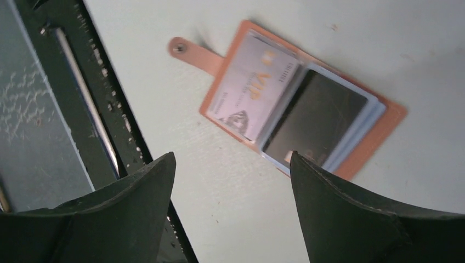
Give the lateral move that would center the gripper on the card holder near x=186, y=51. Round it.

Left 2 inches

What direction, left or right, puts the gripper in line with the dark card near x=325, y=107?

Right

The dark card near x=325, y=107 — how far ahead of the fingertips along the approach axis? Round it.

2 inches

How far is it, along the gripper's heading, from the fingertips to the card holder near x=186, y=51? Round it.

5 inches

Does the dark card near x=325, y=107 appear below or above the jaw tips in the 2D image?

Above

